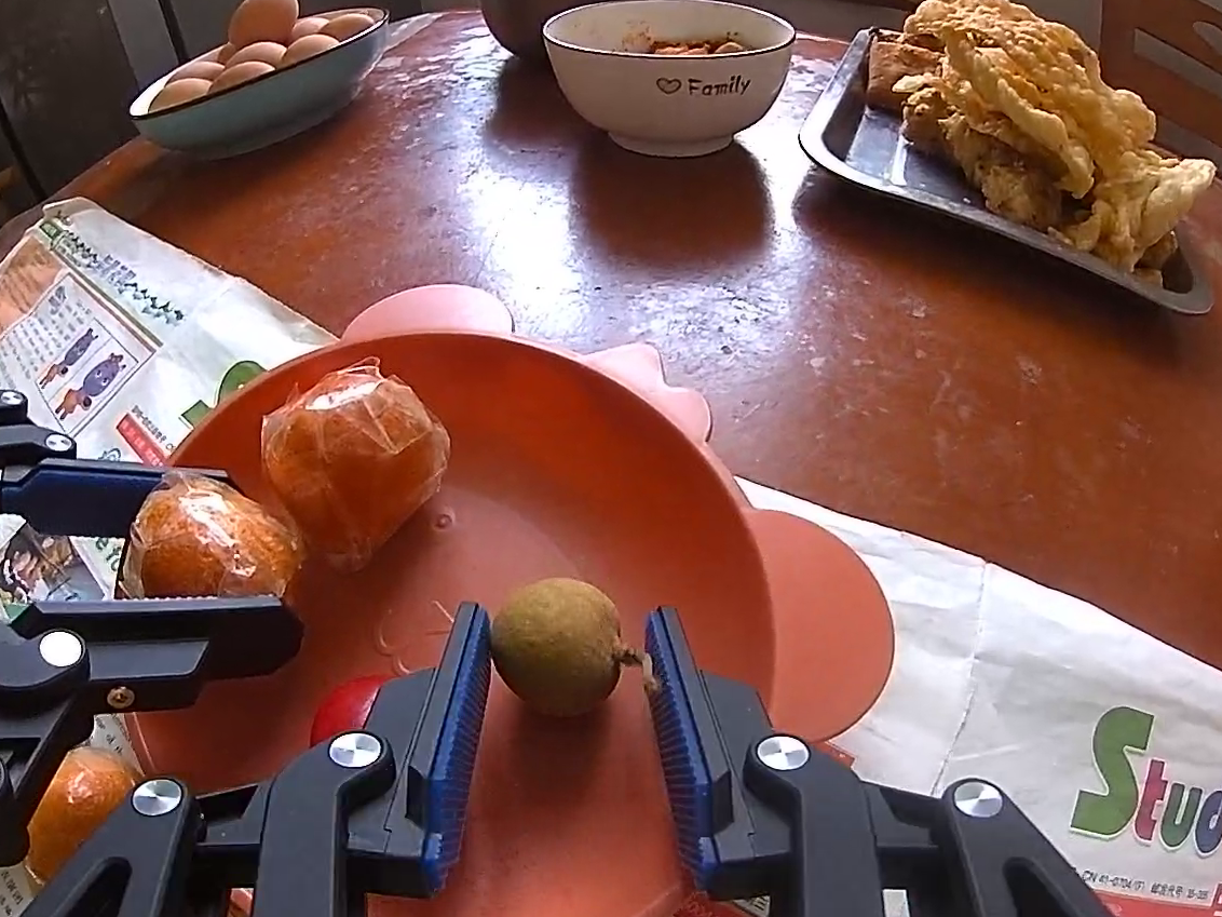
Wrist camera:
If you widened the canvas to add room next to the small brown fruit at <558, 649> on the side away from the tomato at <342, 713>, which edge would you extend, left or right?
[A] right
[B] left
[A] right
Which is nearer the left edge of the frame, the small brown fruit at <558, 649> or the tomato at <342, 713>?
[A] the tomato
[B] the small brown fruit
[A] the tomato
